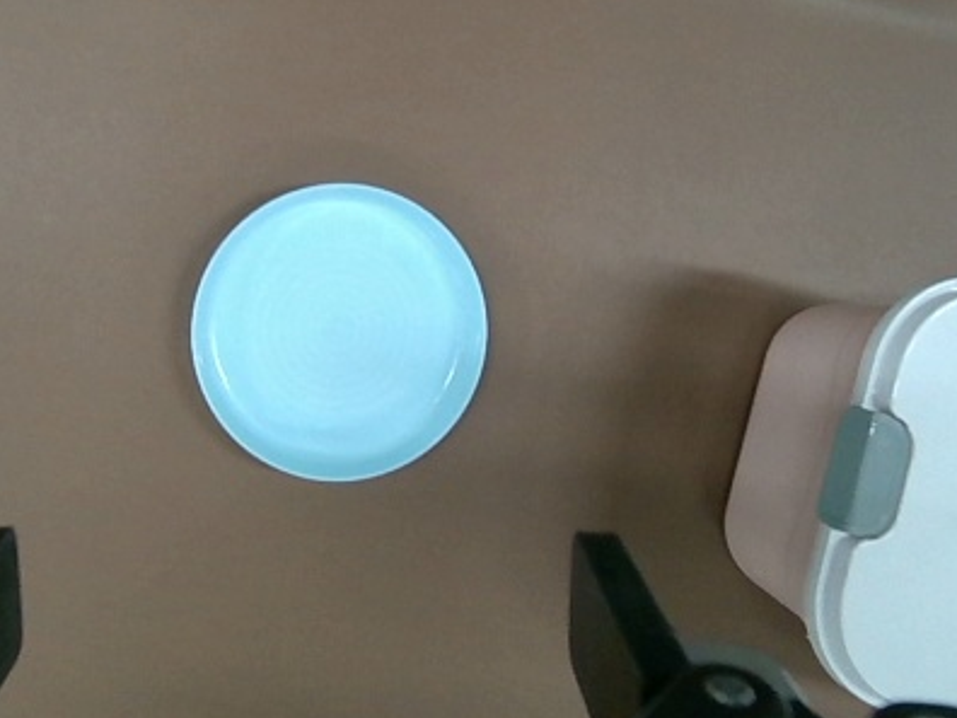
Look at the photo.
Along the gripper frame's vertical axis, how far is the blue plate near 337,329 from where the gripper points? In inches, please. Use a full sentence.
The up/down move of the end effector in its own frame that lines it up with the blue plate near 337,329 is 1.5in down.
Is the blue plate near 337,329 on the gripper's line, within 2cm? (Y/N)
N.
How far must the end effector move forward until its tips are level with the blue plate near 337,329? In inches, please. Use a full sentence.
The forward distance from the fingertips along the approach axis to the blue plate near 337,329 is 17.0in.
